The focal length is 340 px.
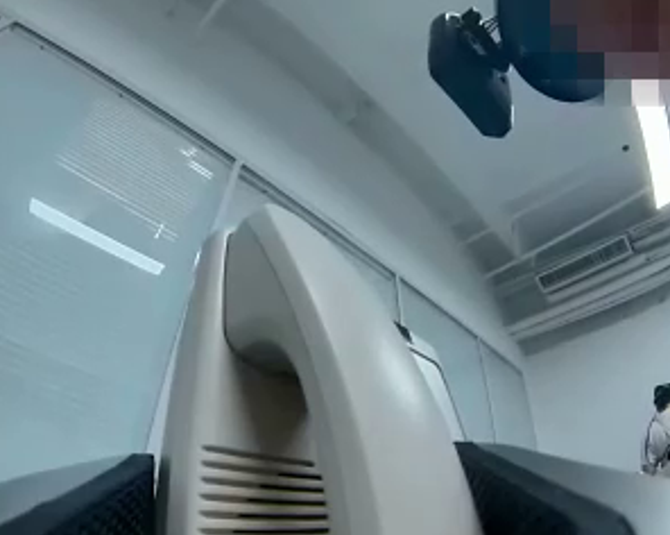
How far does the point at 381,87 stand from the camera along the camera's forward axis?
2070 millimetres

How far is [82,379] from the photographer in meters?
0.663

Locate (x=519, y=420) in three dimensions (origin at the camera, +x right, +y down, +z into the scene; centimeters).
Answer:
(155.9, 126.1, 257.5)

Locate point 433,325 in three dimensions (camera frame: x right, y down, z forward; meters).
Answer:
(0.609, 0.354, 2.071)

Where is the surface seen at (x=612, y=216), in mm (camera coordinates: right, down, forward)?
(2556, -467, 2721)

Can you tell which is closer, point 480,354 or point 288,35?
point 288,35

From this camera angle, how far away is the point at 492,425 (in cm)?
213.3

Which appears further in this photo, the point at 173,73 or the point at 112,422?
the point at 173,73

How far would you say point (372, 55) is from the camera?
1913 millimetres

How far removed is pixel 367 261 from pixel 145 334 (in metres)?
1.223

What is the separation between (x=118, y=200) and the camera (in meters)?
0.925

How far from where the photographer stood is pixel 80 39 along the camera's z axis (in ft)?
3.320

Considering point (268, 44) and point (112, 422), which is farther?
point (268, 44)

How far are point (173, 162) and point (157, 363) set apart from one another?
74.1 cm

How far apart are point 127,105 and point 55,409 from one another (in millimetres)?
1086

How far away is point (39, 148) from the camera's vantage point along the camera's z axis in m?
0.778

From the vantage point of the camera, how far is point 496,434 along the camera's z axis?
214.7 centimetres

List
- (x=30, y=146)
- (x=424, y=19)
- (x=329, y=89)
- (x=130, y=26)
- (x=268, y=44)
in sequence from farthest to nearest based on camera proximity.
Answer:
1. (x=329, y=89)
2. (x=268, y=44)
3. (x=424, y=19)
4. (x=130, y=26)
5. (x=30, y=146)

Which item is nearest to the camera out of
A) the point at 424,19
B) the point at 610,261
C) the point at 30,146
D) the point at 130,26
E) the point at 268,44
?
the point at 30,146

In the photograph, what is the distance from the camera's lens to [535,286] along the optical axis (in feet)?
10.914

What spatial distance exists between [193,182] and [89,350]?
0.715 meters

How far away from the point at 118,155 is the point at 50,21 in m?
0.745

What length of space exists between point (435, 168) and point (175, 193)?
84.12 inches
